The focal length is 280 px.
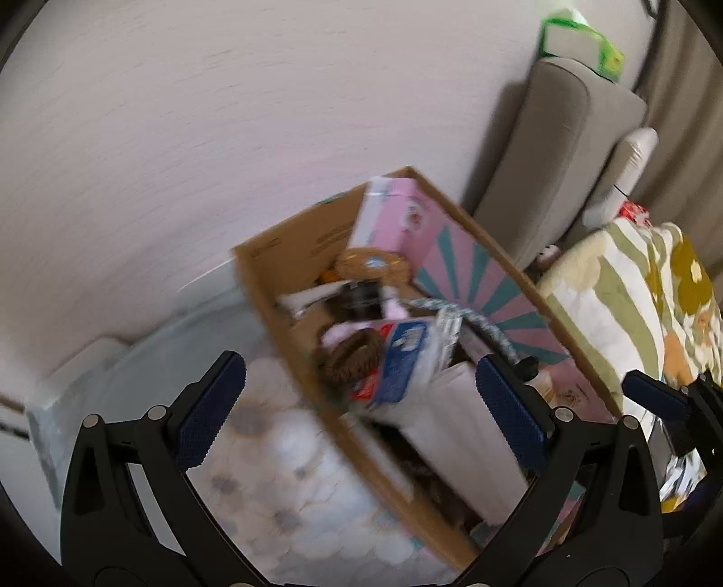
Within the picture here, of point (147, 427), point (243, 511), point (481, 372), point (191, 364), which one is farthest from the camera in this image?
point (191, 364)

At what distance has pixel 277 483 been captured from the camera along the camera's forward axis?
180mm

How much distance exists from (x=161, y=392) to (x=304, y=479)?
16.3 centimetres

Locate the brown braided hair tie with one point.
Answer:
[349,356]

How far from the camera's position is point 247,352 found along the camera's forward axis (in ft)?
0.78

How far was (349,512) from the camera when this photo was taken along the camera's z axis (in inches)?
6.66

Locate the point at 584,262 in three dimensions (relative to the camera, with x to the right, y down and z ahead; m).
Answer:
(0.458, -0.052, 0.435)

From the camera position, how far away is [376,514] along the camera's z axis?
0.555 ft

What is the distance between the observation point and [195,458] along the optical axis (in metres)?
0.06

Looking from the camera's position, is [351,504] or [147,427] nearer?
[147,427]

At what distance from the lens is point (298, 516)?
0.17 m

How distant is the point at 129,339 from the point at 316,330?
225 millimetres

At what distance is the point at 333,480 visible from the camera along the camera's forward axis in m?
0.18

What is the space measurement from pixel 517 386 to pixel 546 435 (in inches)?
0.95

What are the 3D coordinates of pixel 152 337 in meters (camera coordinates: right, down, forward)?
(-0.227, 0.055, 0.237)

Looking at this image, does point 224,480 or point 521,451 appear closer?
point 521,451

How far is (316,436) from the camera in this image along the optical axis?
203mm

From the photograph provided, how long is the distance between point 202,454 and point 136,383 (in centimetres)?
24.1
